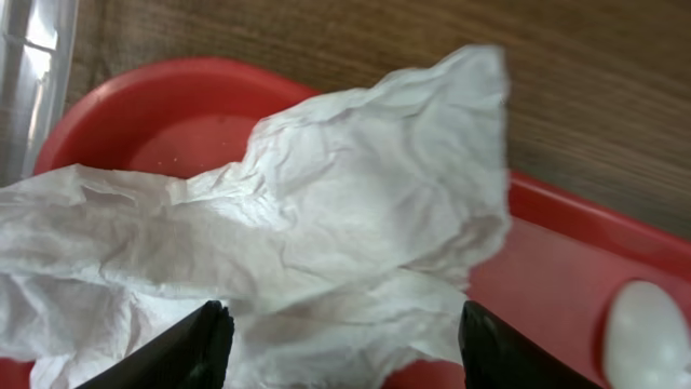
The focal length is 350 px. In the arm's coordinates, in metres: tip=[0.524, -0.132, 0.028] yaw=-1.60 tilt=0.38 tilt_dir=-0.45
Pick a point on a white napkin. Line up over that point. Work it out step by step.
White napkin: at (329, 233)
Where the gripper would land: (332, 287)
Gap right in the picture ≈ -0.001 m
Gap up in the picture ≈ 0.018 m
Picture right, in the arm's axes = (cos(yaw), sin(yaw)) = (cos(-1.60), sin(-1.60)) = (-0.029, -1.000)
Picture up, in the arm's axes = (-sin(yaw), cos(yaw)) = (1.000, -0.029)
Move = gap right × picture right + gap up × picture up = -0.001 × (-0.029, -1.000) + 0.018 × (1.000, -0.029) = (0.018, 0.000) m
Goal = tip + move = (0.524, -0.132) + (0.018, 0.000) = (0.542, -0.132) m
Distance to move = √(0.018² + 0.000²) = 0.018 m
Lined up to begin with (within 0.02 m)? 0.018 < 0.02, so yes
